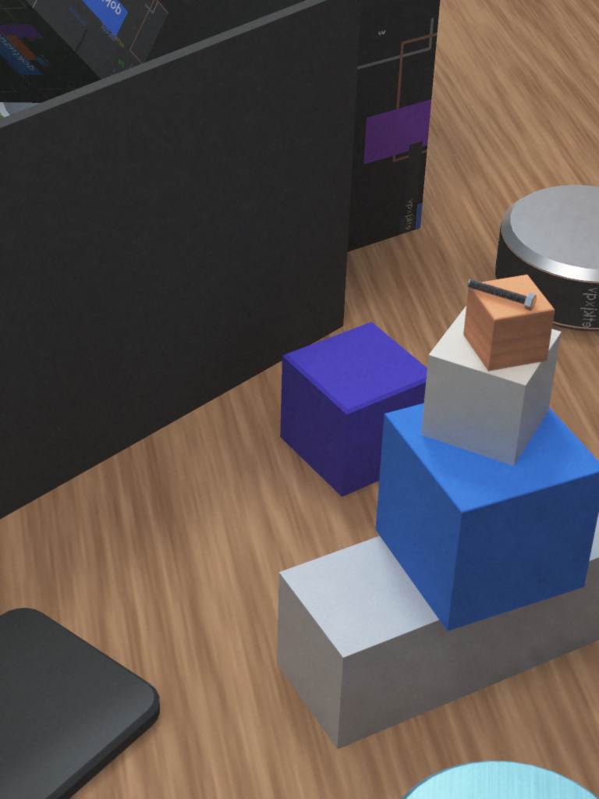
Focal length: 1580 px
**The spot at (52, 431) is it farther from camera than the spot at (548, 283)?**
no

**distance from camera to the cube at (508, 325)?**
~491 millimetres

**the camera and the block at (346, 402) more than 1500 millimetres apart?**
no

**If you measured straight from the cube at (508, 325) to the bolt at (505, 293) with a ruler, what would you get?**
~10 millimetres

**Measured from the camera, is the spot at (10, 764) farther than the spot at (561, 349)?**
no

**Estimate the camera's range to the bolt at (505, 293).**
~494 millimetres

